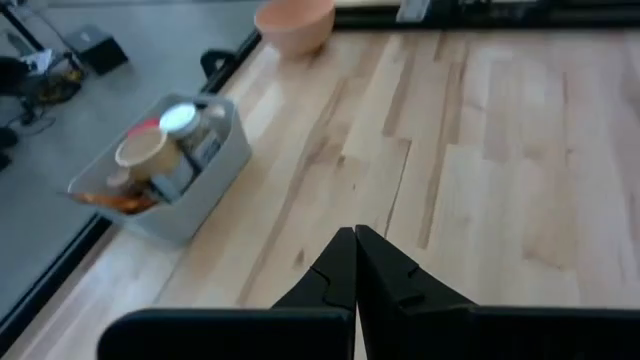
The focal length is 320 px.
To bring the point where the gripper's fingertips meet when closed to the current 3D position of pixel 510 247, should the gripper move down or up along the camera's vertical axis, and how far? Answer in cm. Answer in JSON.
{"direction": "down", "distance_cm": 4.5}

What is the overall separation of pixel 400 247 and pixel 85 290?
1.210 ft

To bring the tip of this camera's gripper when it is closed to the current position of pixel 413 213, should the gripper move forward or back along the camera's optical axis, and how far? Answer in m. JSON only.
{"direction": "forward", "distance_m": 0.252}

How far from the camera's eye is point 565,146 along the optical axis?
378mm

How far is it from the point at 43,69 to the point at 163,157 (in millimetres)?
3382

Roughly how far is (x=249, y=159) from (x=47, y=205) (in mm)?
2040

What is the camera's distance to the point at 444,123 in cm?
43.9

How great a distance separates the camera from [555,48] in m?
0.49

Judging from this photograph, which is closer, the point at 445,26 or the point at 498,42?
the point at 498,42

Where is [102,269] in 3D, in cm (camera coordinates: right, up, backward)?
(-27.0, -10.6, -39.3)

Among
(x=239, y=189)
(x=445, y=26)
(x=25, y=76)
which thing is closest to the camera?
(x=239, y=189)

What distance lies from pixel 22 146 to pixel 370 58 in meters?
2.85

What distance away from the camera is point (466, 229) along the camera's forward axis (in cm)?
33.8

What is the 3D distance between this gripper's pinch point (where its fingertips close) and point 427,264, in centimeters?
24.1

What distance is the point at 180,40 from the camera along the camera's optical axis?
2.95 m

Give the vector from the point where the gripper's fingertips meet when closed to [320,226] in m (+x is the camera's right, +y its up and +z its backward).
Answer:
(-0.013, -0.031, -0.265)

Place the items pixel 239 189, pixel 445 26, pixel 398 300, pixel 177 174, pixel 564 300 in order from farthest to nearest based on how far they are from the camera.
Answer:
1. pixel 445 26
2. pixel 239 189
3. pixel 177 174
4. pixel 564 300
5. pixel 398 300

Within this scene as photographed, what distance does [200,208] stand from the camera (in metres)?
0.39

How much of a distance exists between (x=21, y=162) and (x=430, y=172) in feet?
9.29

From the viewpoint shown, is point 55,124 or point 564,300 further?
point 55,124

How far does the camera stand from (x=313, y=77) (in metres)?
0.57

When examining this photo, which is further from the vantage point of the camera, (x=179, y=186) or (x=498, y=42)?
(x=498, y=42)

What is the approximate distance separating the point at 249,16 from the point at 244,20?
79 millimetres

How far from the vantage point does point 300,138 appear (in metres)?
0.47

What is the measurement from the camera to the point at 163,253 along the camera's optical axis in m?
0.39

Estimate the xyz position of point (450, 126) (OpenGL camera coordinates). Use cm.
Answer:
(17.1, 7.6, -43.3)

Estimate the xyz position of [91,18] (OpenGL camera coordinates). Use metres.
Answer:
(-2.615, 1.858, -3.618)
